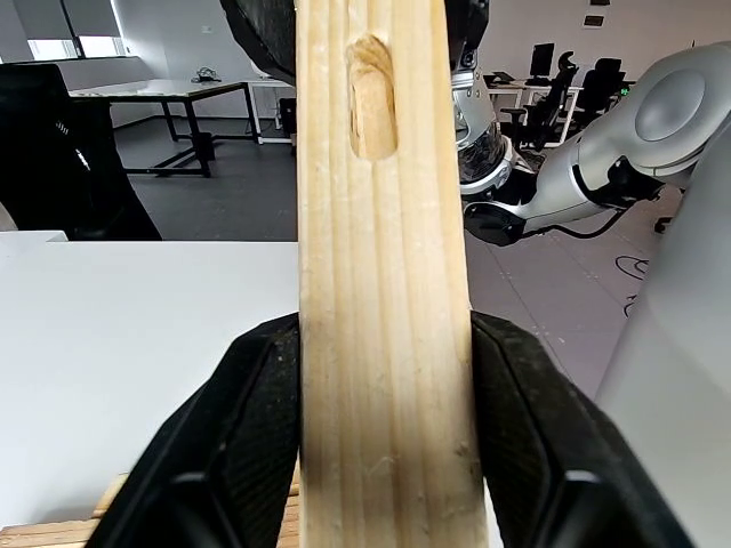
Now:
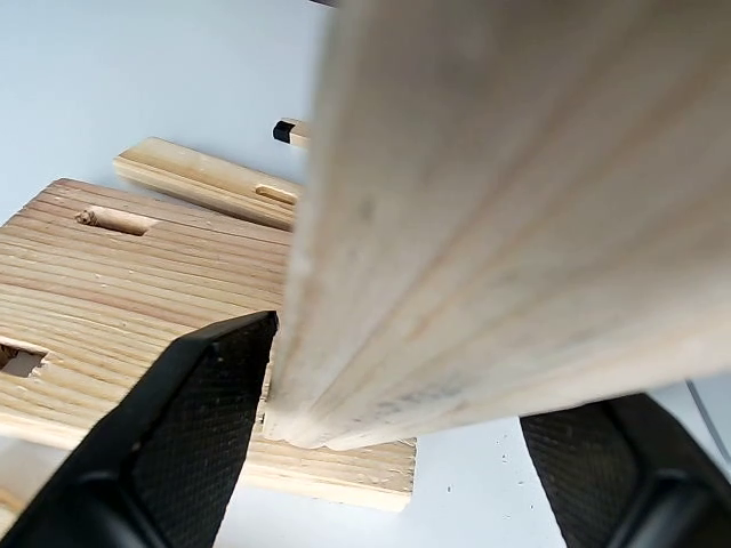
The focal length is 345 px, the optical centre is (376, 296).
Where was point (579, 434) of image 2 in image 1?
on the gripper
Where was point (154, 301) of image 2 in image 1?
out of view
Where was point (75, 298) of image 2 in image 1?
out of view
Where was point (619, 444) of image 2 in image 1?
on the gripper
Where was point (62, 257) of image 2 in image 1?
out of view
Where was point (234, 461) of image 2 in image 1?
on the gripper
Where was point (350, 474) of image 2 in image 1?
out of view
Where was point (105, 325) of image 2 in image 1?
out of view
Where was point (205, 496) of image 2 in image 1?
on the gripper
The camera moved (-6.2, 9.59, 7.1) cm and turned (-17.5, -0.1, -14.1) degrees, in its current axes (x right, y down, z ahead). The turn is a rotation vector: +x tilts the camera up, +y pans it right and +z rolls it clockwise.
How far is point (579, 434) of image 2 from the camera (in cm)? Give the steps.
Match in image 1: it moves with the camera, so can't triangulate
Depth by eye ≈ 6.3 cm
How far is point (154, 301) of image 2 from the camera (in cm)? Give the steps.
Match in image 1: out of view, so can't triangulate
Depth by eye ≈ 17.5 cm
